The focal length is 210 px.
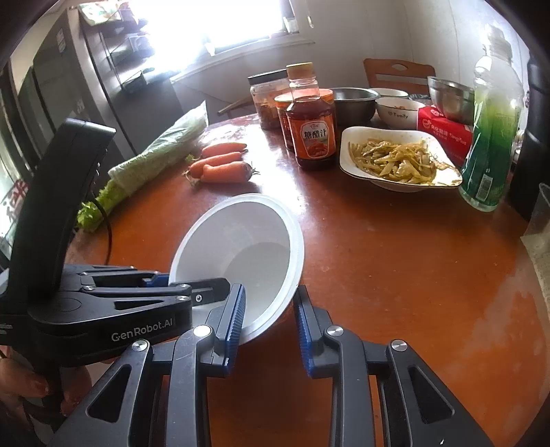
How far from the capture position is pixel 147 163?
393 mm

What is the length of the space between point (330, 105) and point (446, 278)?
24.4cm

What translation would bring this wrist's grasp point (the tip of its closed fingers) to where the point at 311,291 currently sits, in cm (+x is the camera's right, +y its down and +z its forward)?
(3.3, 1.1, 4.5)

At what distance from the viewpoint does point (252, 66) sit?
97.2 centimetres

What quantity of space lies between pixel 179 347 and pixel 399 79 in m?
1.276

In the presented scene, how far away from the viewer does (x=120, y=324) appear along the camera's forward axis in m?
0.061

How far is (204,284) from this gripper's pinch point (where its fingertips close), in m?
0.055

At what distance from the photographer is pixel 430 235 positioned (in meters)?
0.174

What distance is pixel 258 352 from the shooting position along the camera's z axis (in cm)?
14.8

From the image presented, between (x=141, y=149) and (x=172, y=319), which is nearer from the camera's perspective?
(x=172, y=319)

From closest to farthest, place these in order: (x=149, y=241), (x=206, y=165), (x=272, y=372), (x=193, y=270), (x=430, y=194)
(x=272, y=372) < (x=193, y=270) < (x=430, y=194) < (x=149, y=241) < (x=206, y=165)

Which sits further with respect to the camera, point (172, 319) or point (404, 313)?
point (404, 313)

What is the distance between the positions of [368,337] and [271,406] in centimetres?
8.8

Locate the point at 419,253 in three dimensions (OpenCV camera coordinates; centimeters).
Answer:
(14.0, 1.8, 16.6)

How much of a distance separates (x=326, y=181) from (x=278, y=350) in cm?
21.4

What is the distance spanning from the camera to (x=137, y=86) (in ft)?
2.200

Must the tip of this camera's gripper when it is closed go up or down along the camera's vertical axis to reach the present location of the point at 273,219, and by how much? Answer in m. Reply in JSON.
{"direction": "up", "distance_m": 0.048}

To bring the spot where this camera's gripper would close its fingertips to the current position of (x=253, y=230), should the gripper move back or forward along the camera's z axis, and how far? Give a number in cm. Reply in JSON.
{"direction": "forward", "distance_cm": 4.2}

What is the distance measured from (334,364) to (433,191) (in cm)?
26.0

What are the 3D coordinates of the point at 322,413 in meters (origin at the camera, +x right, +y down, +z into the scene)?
(0.035, 0.122, 0.104)

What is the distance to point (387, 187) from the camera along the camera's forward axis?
219 millimetres

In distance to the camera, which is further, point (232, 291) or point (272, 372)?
point (272, 372)

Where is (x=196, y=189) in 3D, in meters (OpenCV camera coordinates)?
(-0.129, -0.078, 0.341)

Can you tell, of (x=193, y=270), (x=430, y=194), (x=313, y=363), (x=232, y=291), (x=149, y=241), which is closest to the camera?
(x=313, y=363)

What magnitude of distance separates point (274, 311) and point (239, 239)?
86 millimetres

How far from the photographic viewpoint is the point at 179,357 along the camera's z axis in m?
0.062

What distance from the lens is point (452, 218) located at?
0.178 m
